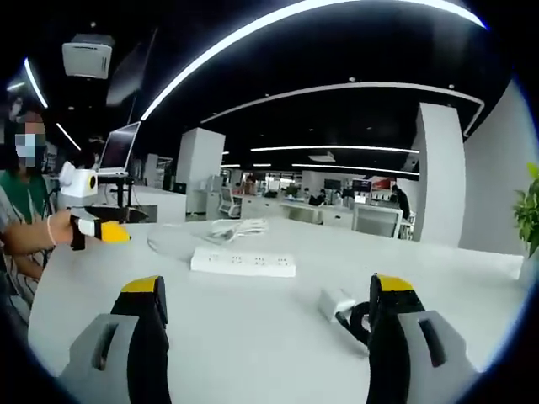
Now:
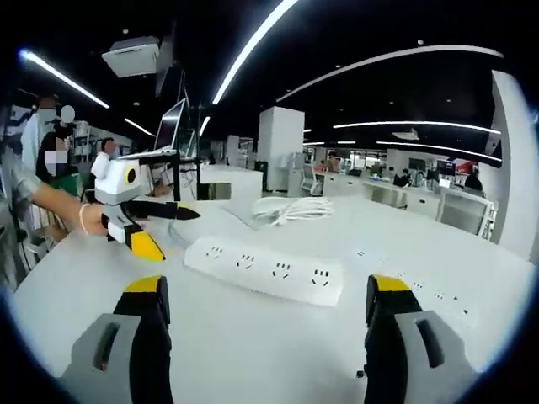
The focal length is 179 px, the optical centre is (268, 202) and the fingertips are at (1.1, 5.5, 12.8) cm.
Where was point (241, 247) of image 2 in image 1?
[228, 252]
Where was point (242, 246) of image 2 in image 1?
[228, 253]
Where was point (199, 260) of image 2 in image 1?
[204, 263]
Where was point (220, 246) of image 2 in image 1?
[214, 253]
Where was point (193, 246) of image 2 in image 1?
[194, 254]
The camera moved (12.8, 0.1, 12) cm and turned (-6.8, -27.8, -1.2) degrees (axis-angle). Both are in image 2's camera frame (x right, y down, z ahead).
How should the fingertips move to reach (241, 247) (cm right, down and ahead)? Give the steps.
Match in image 1: (228, 252)
Lens distortion: small
Corrected for the turn = (228, 252) rotated by (6.8, 27.8, 1.2) degrees = (316, 230)
Parallax in x = 316 - 241 = 75 px
Pixels from centre = 316 - 268 = 48 px
Depth = (focal length * move right - pixels from centre * move ahead) / parallax = (179 * 12.8 - 48 * 12) / 75 = (2291.2 - 576) / 75 = 1715.2 / 75 = 22.9 cm
Right of the camera ≈ -3.6 cm
Down from the camera ≈ 5.9 cm
From the fingertips = (right, down, depth) - fingertips = (-3.6, 5.9, 22.9) - (1.1, 5.5, 12.8) = (-4.7, 0.4, 10.1) cm
Would closing now pinch that exact spot? no
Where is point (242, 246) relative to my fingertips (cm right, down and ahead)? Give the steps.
Match in image 1: (228, 253)
Lens distortion: small
Corrected for the turn = (228, 253) rotated by (6.8, 27.8, 1.2) degrees = (316, 231)
Parallax in x = 316 - 242 = 74 px
Pixels from centre = 316 - 268 = 48 px
Depth = (focal length * move right - pixels from centre * move ahead) / parallax = (179 * 12.8 - 48 * 12) / 74 = (2291.2 - 576) / 74 = 1715.2 / 74 = 23.2 cm
Right of the camera ≈ -3.5 cm
Down from the camera ≈ 5.9 cm
From the fingertips = (right, down, depth) - fingertips = (-3.5, 5.9, 23.2) - (1.1, 5.5, 12.8) = (-4.6, 0.4, 10.4) cm
Would closing now pinch that exact spot? no
